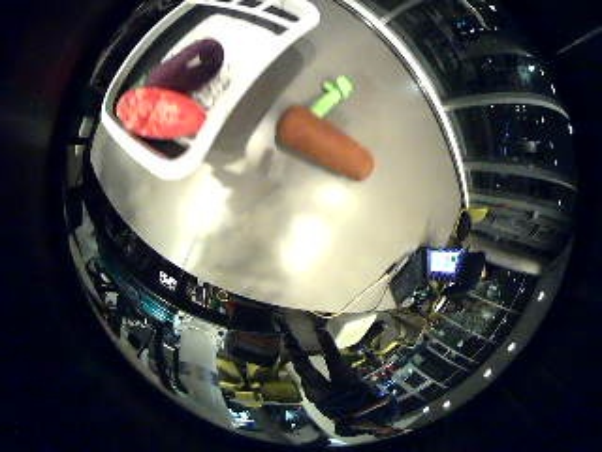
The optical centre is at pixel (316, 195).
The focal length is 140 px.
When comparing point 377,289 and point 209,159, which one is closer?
point 209,159

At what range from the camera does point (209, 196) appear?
0.231m

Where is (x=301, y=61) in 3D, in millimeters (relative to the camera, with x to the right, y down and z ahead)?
(-44, -303, 260)

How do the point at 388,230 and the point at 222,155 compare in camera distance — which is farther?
the point at 388,230

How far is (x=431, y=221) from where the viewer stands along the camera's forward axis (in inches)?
23.79

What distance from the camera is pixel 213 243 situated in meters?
0.241

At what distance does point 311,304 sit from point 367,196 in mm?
374

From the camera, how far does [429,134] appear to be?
0.502m

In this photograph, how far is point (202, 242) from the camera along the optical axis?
0.230 metres

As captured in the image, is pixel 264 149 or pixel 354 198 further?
pixel 354 198

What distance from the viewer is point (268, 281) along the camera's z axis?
0.298 metres

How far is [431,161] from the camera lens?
1.732 ft

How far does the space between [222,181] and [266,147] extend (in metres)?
0.109

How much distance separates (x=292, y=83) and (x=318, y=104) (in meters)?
0.087

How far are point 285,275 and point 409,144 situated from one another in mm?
571

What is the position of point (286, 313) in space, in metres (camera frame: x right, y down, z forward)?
(-0.291, 1.085, 0.951)

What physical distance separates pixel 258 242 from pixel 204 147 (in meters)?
0.224

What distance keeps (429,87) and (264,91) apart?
1.868 meters

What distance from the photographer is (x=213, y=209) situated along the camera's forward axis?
0.237 meters

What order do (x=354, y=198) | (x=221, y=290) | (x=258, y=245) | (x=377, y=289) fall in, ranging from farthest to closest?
(x=221, y=290) > (x=377, y=289) > (x=354, y=198) > (x=258, y=245)

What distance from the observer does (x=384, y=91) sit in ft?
1.203

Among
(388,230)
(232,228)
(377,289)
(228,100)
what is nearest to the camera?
(228,100)

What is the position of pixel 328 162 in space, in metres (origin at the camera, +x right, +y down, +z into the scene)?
(0.015, -0.048, 0.256)
